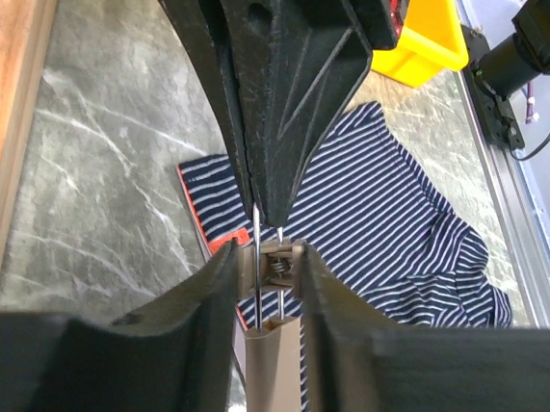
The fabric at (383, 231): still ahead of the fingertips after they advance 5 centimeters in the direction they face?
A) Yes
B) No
A
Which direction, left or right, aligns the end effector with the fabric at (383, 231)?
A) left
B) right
B
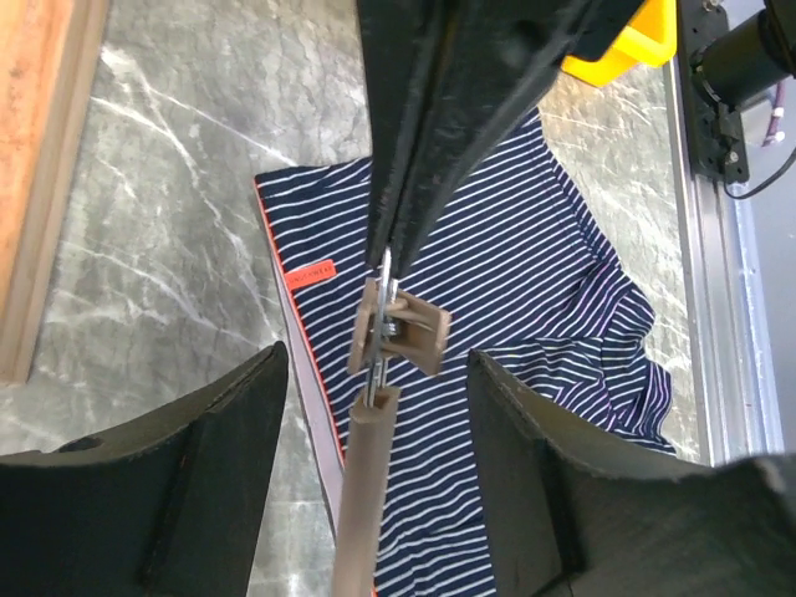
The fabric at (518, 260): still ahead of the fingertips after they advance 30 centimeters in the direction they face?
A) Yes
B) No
B
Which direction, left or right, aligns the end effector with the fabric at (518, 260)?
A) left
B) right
B
